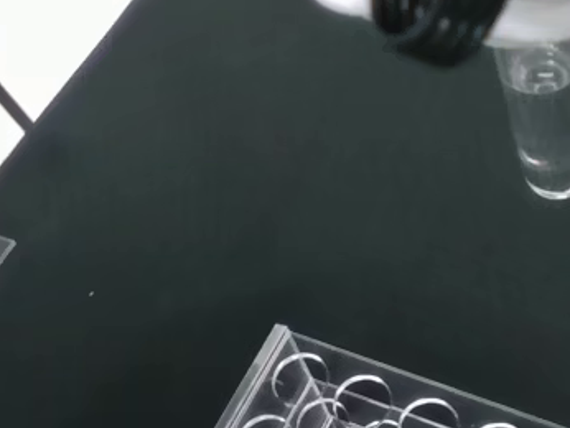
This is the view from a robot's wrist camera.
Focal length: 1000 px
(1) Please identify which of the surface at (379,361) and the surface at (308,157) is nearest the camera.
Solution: surface at (379,361)
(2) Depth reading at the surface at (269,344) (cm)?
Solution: 36.4
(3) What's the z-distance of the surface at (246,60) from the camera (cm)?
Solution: 55.0
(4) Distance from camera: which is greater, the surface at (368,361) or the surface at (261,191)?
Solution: surface at (261,191)
